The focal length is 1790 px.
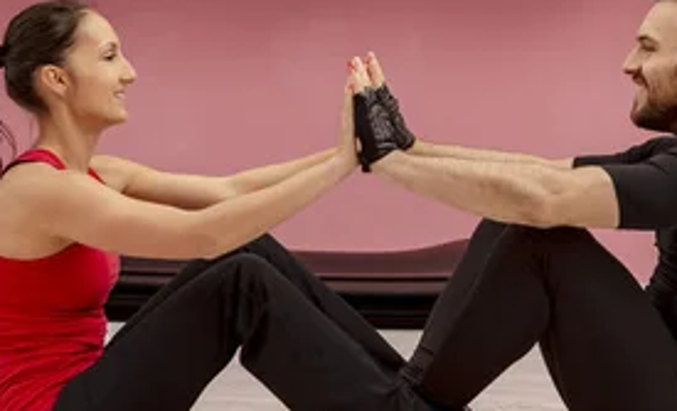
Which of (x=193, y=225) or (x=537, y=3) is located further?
(x=537, y=3)

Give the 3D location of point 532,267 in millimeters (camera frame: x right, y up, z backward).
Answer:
(284, -90, -2609)

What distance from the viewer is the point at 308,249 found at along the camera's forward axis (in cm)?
483

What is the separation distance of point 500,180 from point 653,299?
0.41 meters

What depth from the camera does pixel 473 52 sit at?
4.70 m

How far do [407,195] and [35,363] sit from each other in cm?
217

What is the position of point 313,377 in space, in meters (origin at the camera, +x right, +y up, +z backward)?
(-0.04, -0.25, -2.66)

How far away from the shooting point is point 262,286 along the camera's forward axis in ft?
8.67

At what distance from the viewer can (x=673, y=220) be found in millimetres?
2561

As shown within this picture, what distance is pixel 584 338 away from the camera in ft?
8.57

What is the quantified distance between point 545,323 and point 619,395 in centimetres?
16

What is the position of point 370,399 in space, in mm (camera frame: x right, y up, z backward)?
(48, -291, -2689)

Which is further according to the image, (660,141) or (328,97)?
(328,97)

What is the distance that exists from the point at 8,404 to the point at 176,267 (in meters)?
1.76

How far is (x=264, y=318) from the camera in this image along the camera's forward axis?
2.65m

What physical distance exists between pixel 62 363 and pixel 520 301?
27.7 inches

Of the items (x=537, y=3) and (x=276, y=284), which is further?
(x=537, y=3)

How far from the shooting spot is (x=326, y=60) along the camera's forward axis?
4.76m

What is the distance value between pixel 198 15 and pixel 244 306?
226cm

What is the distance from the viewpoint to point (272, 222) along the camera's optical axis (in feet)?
8.84

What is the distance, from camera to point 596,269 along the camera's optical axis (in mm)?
2606
